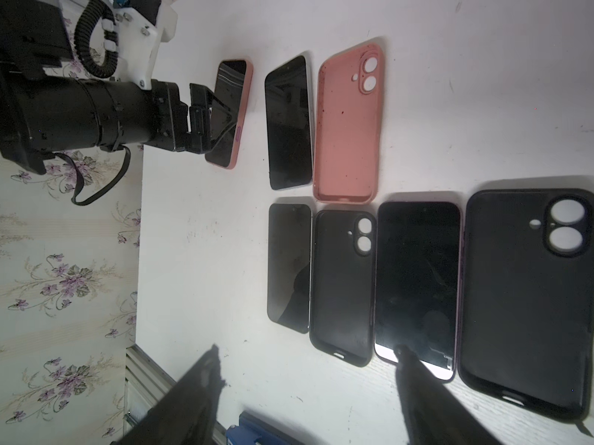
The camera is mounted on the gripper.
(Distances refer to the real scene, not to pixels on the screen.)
The estimated distance from the point at [462, 178] to the point at [373, 211] is 3 inches.
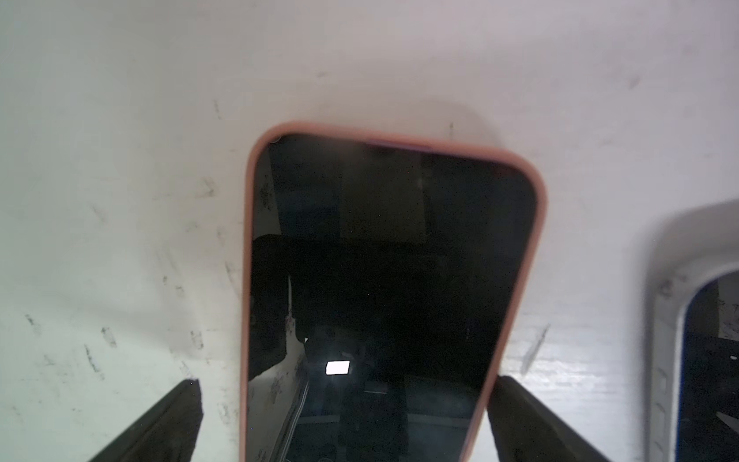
The estimated distance from the point at [619, 439] to the point at [326, 354] is 4 inches.
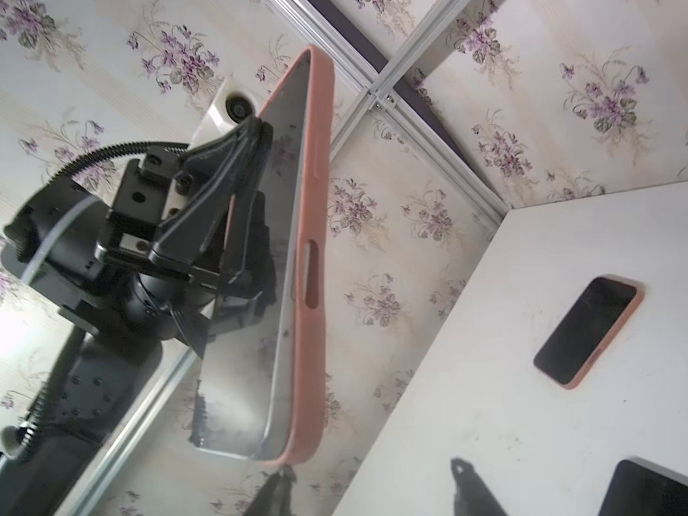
The estimated distance from the point at [96, 506] to the point at [408, 433] is 22 inches.
